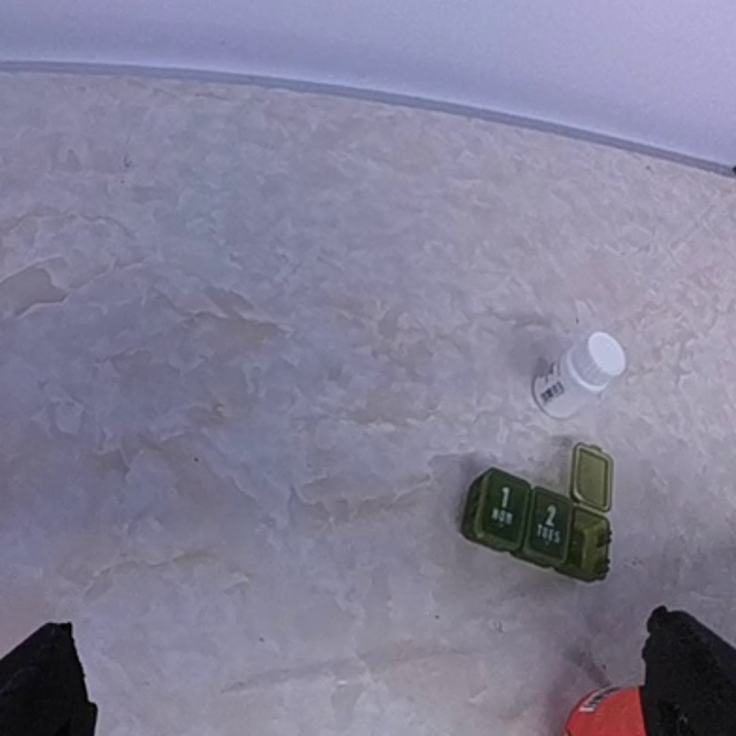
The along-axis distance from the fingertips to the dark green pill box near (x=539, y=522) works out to 0.194 meters.
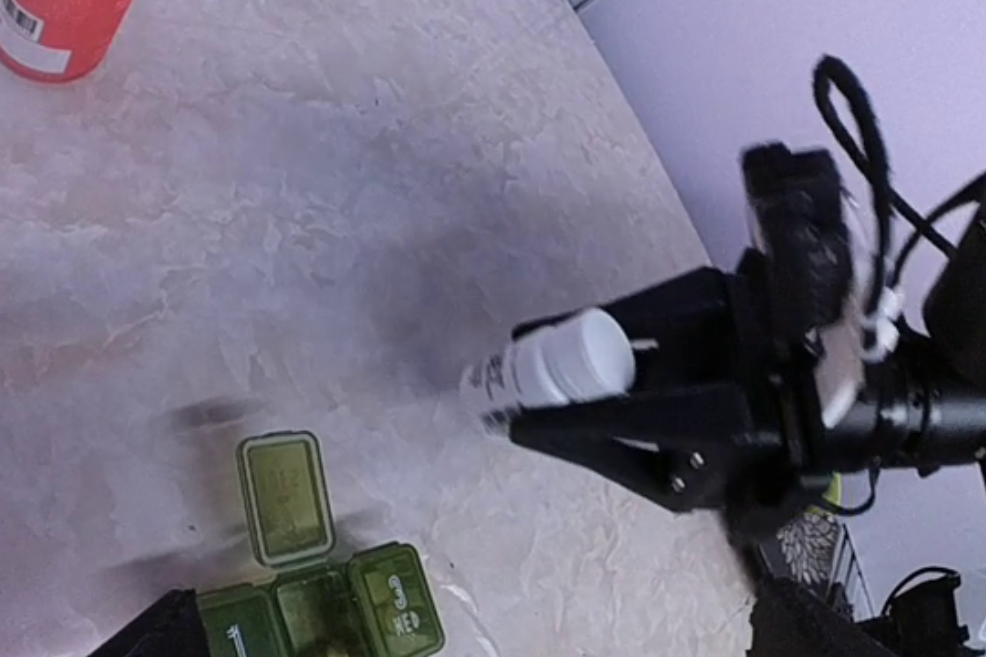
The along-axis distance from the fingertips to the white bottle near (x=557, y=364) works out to 0.119 meters.
